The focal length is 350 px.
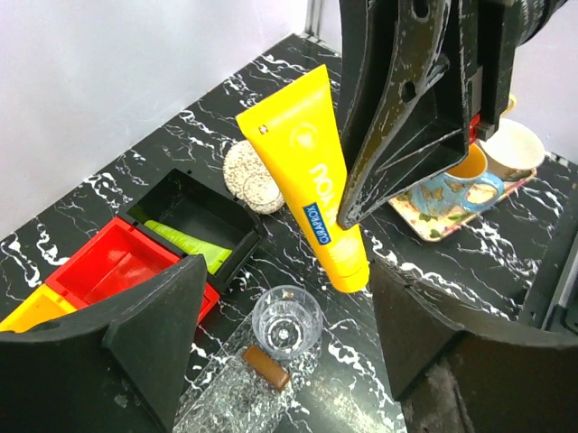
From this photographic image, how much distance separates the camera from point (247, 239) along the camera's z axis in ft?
1.717

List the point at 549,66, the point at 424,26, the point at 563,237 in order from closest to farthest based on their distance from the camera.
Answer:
the point at 424,26 → the point at 563,237 → the point at 549,66

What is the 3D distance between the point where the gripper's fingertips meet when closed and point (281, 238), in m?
0.428

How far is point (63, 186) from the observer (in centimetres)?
59.1

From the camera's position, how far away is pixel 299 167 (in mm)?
166

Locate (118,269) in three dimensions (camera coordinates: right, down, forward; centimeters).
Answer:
(-26.1, 7.5, 53.3)

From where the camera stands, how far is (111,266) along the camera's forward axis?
1.729 feet

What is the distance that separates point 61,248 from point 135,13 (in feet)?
1.246

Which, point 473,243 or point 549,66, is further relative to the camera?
point 549,66

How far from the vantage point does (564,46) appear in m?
0.629

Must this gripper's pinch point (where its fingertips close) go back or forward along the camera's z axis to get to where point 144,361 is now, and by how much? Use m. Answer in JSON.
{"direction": "back", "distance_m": 0.061}

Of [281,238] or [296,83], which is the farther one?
[281,238]

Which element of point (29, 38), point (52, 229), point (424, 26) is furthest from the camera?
point (52, 229)

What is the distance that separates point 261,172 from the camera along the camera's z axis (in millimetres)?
637

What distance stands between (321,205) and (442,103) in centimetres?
7.9

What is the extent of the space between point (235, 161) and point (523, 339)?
2.014ft

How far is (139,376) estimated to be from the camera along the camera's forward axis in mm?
85

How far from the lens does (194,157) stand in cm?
65.7

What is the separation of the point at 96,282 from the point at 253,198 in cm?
27.3

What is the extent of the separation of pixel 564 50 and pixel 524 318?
19.34 inches

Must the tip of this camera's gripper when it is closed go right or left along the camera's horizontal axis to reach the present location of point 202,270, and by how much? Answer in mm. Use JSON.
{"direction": "left", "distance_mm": 35}

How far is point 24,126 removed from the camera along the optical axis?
489mm

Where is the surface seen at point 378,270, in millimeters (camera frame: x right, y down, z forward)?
(34, 19, 135)

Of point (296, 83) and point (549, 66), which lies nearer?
point (296, 83)

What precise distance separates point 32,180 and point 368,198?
0.565 meters

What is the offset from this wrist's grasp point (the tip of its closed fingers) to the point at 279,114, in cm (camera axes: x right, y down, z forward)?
(-0.3, -6.4, 0.0)

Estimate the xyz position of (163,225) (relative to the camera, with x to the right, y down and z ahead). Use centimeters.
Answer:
(-19.7, 0.8, 54.4)
